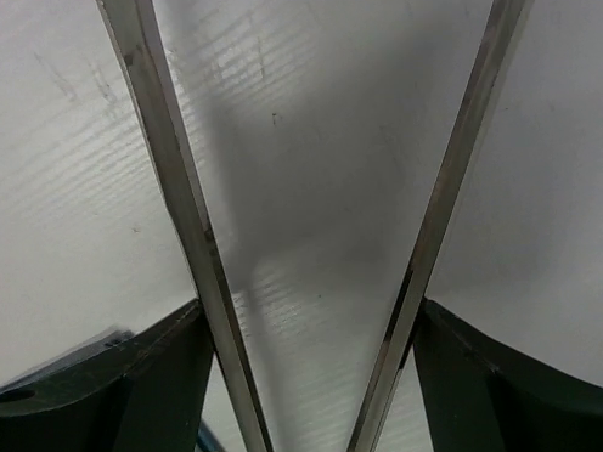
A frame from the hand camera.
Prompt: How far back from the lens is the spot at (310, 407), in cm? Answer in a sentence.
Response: The spot at (310, 407) sits about 17 cm away.

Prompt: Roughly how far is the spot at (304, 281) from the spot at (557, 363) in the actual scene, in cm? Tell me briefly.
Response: Roughly 9 cm.

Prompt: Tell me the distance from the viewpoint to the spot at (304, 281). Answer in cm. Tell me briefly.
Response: Close to 15 cm.

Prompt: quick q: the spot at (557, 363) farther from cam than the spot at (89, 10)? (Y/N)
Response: Y

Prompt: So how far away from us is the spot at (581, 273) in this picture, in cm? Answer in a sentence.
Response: It's about 15 cm away.

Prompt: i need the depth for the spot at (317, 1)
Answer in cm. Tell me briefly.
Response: Estimated at 13 cm.

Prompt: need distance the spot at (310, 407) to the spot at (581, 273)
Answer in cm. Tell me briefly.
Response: Close to 10 cm.

